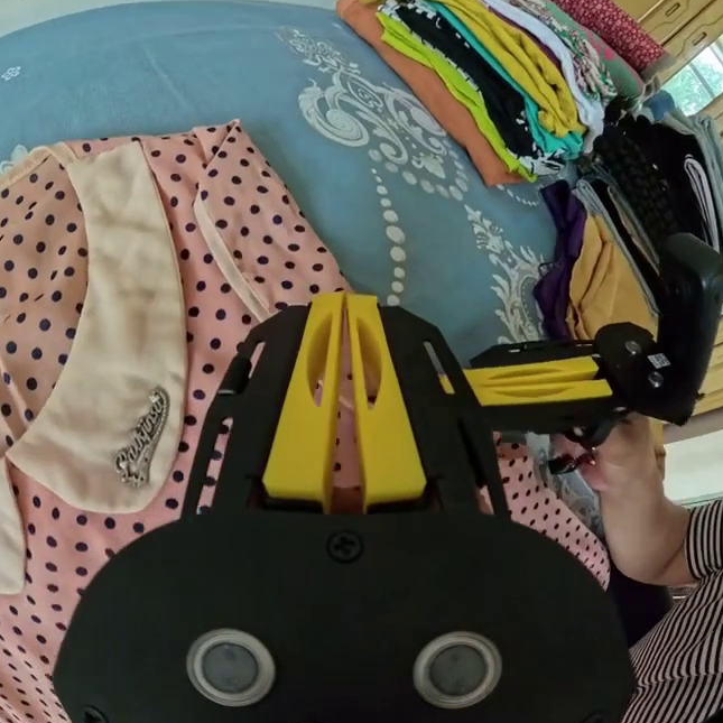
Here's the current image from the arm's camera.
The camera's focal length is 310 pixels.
Q: The surface at <483, 58> is it farther from camera than the surface at <83, 429>?
[1] No
[2] Yes
A: 2
Q: Please report the distance between the lens and the surface at <218, 196>.
[1] 4 inches
[2] 7 inches
A: 2
Q: What's the spatial distance between the surface at <83, 429> and the surface at <218, 196>?
[1] 7 inches
[2] 1 inch
[3] 4 inches
[4] 2 inches
A: 1
Q: Could you estimate how far the surface at <108, 131> is from the camera?
[1] 7 inches
[2] 54 inches
[3] 27 inches
[4] 13 inches
A: 1
Q: Would you say the surface at <164, 436> lies more than 4 inches from where the camera is?
[1] Yes
[2] No
A: 1
Q: Tell me how far into the scene the surface at <205, 395> sits, measured from the camera.
[1] 15 inches
[2] 7 inches
[3] 10 inches
[4] 21 inches
A: 2
Q: depth of the surface at <74, 250>
[1] 3 inches
[2] 6 inches
[3] 1 inch
[4] 2 inches
A: 2
